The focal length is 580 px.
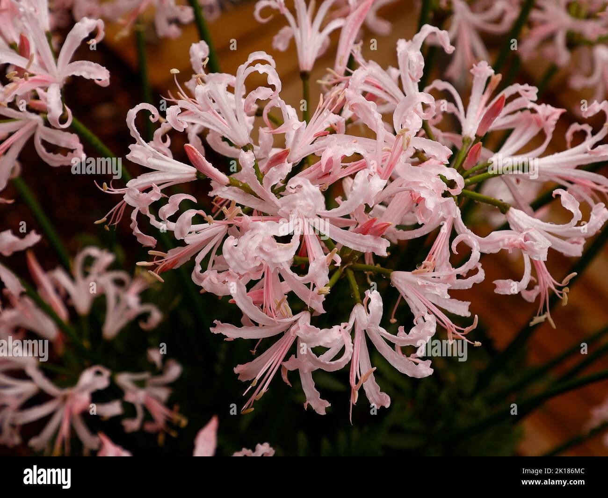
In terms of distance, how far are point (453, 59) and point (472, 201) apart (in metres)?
0.47

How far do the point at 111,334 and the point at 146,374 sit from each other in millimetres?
107

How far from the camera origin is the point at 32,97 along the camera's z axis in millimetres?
528

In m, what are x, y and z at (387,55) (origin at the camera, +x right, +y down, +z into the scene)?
(0.18, -0.41, 1.24)

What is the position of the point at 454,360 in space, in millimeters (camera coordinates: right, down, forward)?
(231, 171, 890)

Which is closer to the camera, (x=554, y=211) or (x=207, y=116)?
(x=207, y=116)

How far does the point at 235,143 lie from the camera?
430mm

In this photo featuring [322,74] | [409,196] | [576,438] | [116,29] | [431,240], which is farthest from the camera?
[116,29]

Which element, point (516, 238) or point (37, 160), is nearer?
point (516, 238)

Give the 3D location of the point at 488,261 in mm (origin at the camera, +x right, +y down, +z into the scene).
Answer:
(410, 27, 1283)

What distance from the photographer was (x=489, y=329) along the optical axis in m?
1.05

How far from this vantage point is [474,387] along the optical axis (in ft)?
2.78

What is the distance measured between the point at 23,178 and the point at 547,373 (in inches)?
44.4

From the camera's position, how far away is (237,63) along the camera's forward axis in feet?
3.29

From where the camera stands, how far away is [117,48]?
1417mm

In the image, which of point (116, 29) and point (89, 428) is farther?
point (116, 29)

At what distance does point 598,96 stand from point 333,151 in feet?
2.55

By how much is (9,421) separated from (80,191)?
661 millimetres

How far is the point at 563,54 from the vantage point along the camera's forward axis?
812 millimetres

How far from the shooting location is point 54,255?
1.18 metres

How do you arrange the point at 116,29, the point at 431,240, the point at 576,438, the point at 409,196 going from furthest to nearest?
the point at 116,29 → the point at 576,438 → the point at 431,240 → the point at 409,196

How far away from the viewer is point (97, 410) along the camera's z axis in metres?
0.68
